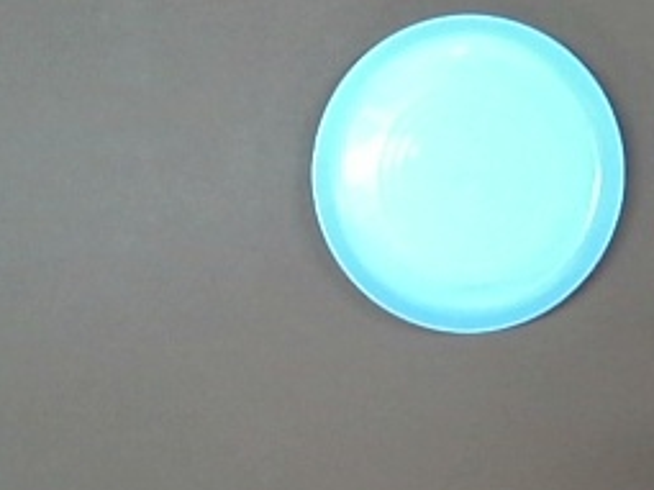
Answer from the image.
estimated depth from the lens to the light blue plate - 595 millimetres.
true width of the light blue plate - 184 millimetres.
